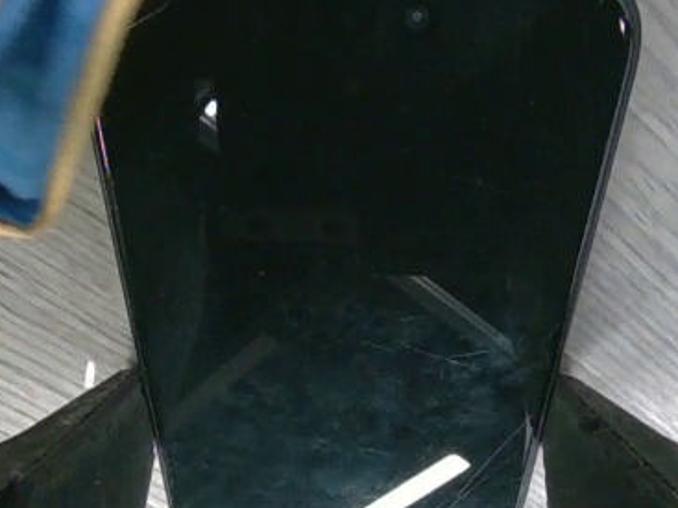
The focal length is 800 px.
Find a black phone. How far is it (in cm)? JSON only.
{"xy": [370, 95], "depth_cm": 10.8}
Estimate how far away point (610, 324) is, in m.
0.140
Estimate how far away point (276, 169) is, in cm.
11.5
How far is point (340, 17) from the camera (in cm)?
10.3
